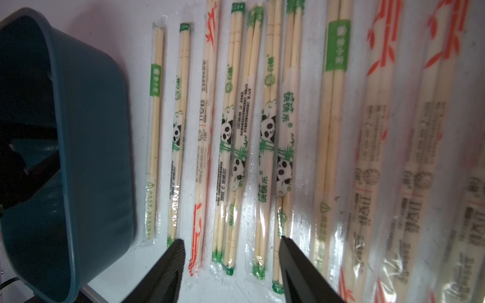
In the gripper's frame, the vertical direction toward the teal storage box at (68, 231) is down.
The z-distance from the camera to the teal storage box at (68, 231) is 13.1 cm.
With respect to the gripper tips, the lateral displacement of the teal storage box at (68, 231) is 13.0 cm left.
